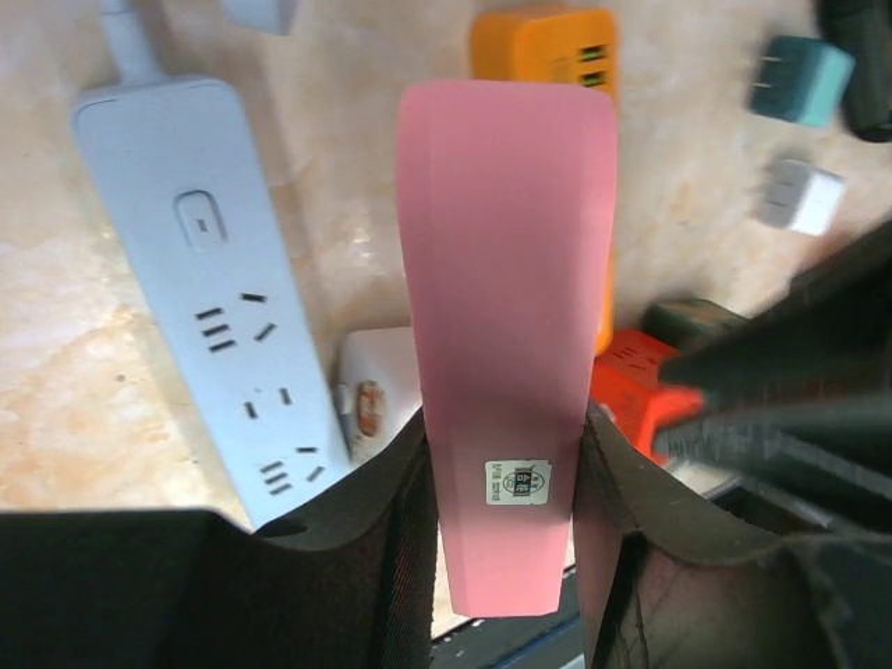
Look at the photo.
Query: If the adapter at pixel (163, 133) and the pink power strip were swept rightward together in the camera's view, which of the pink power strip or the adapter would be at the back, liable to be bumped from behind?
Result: the adapter
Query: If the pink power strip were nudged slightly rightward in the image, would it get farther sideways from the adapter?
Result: yes
